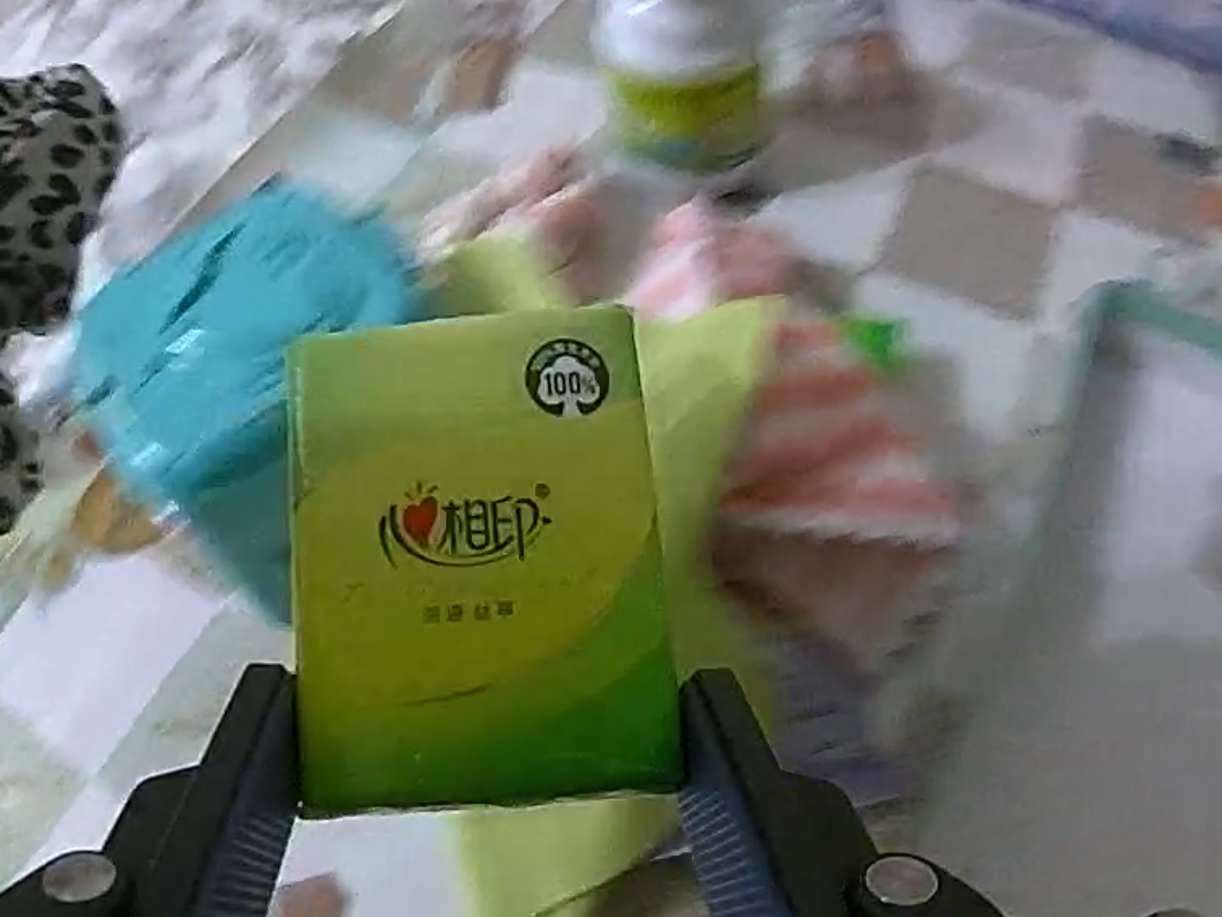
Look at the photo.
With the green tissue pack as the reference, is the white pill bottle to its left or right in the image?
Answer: Right.
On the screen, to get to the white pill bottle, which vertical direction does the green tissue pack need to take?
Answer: Up.
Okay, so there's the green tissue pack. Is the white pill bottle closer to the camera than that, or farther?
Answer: Farther.
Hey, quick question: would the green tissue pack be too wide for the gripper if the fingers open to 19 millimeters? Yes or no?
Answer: Yes.
